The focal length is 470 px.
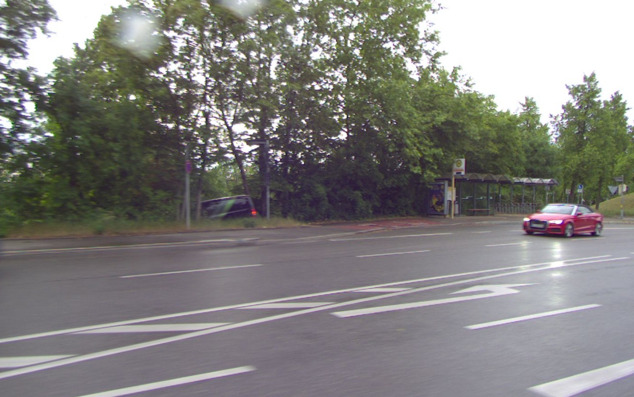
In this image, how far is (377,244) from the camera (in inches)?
559

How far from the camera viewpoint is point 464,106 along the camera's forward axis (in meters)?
28.3

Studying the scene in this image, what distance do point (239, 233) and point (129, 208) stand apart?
172 inches

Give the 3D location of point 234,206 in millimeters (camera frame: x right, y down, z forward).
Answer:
(-3736, 352, 20903)

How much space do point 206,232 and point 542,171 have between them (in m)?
36.3

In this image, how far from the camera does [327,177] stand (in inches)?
1051

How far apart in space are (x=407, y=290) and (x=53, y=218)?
1248 centimetres

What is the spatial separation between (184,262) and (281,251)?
111 inches

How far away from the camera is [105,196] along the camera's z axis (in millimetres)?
15624

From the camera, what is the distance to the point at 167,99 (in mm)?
16352

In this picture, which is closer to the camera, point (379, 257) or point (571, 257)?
point (379, 257)

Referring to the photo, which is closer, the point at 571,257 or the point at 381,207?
the point at 571,257

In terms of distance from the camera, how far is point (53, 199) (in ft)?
46.7

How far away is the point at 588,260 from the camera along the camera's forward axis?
12269 mm

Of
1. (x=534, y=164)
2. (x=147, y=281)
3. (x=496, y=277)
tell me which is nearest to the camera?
(x=147, y=281)

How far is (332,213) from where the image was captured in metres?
27.0

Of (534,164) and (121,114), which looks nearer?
(121,114)

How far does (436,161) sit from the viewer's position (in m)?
32.4

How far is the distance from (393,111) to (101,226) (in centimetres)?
1541

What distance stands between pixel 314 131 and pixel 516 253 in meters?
15.0

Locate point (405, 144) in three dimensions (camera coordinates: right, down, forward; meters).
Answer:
(5.33, -3.11, 29.17)

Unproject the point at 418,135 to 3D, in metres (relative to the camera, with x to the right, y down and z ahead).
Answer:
(5.58, -3.38, 26.83)

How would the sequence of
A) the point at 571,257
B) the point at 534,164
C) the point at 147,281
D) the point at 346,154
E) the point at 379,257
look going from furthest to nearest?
the point at 534,164, the point at 346,154, the point at 571,257, the point at 379,257, the point at 147,281
